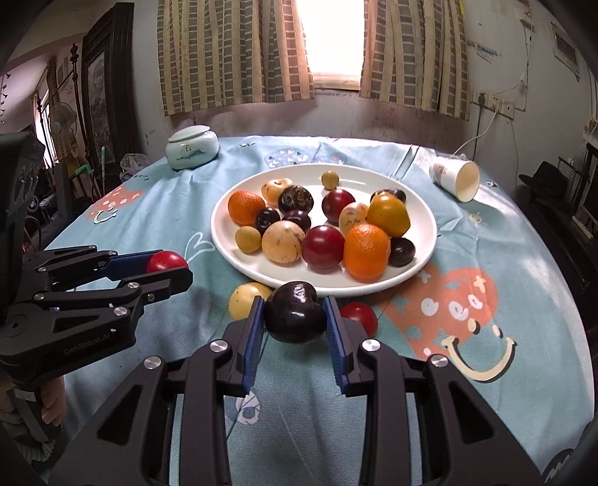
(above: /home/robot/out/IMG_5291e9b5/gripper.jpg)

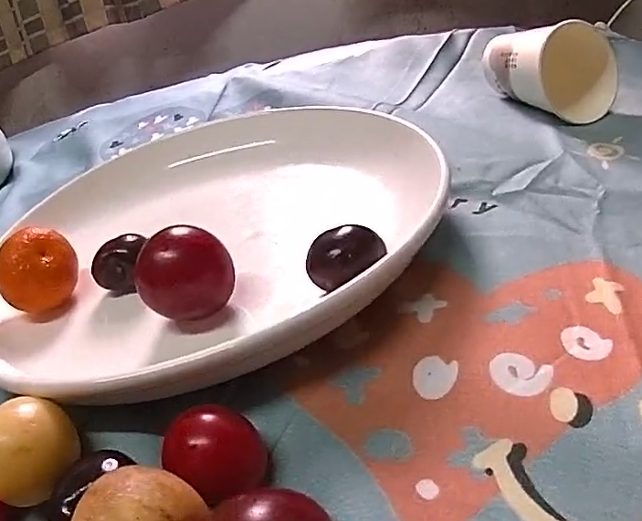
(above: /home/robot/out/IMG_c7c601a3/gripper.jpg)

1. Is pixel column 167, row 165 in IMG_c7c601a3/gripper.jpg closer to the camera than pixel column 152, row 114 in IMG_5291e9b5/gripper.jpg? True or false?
True.
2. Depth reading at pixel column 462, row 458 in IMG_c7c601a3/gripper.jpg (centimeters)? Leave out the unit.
15.3
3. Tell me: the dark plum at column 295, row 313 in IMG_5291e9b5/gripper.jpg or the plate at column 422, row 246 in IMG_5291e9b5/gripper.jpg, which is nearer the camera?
dark plum
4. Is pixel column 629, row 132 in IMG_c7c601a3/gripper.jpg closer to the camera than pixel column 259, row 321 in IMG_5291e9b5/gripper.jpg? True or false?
False.
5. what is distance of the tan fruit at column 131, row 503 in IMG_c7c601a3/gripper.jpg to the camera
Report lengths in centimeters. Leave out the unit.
11.3
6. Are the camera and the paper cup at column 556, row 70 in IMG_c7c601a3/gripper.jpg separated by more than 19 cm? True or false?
True.
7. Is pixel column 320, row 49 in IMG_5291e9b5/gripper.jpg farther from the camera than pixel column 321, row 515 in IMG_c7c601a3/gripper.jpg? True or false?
True.
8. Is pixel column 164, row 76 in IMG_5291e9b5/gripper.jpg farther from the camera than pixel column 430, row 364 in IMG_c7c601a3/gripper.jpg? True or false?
True.
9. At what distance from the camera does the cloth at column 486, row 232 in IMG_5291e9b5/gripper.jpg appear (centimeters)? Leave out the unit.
23.7
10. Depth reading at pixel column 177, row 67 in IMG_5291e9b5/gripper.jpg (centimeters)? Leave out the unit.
84.2
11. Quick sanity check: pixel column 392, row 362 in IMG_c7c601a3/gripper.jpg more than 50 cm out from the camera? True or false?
False.
